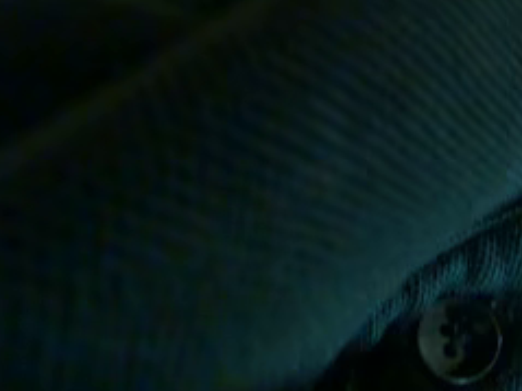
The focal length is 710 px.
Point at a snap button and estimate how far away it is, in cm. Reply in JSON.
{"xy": [461, 330], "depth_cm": 9.9}
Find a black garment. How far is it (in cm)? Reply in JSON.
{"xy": [108, 147], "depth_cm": 6.7}
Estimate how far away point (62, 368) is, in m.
0.067
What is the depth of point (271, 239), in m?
0.072
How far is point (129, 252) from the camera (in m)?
0.067
